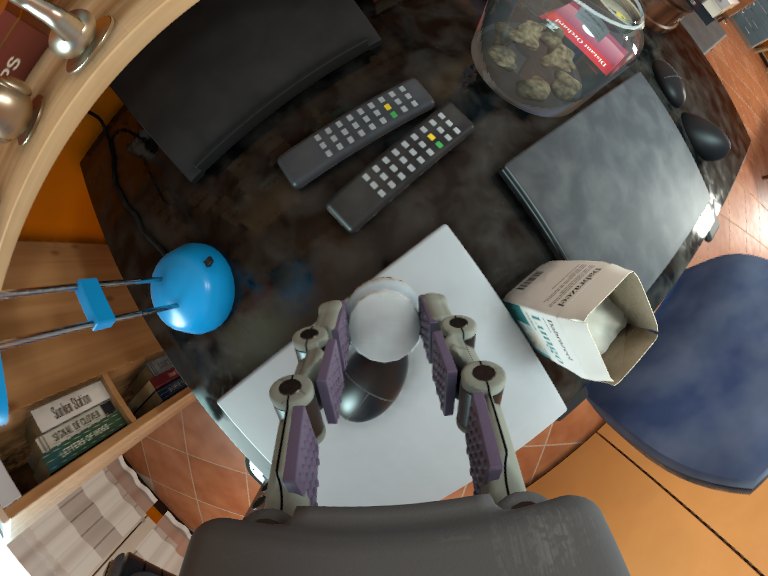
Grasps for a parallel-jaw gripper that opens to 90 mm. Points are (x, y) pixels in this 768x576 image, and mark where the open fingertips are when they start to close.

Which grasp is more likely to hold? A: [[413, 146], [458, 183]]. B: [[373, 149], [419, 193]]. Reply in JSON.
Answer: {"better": "B", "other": "finger_hits_object"}

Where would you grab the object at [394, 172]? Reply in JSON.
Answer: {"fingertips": [[381, 144], [424, 187]]}

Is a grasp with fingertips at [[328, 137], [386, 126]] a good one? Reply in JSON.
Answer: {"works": false, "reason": "too_narrow"}

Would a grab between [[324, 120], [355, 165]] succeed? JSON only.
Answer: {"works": true}

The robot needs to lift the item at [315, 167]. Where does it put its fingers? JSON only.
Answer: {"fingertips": [[342, 111], [373, 153]]}

